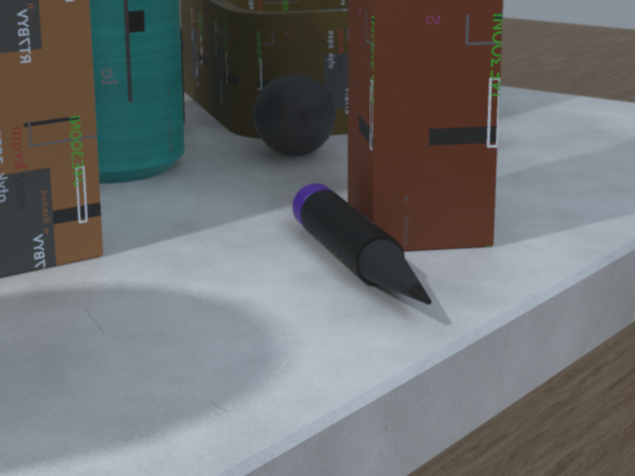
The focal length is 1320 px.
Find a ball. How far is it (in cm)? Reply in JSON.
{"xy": [294, 114], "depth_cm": 51.8}
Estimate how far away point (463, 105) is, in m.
0.40
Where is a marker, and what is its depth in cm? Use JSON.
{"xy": [356, 241], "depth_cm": 38.4}
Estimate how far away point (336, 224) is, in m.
0.40
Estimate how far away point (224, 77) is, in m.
0.58
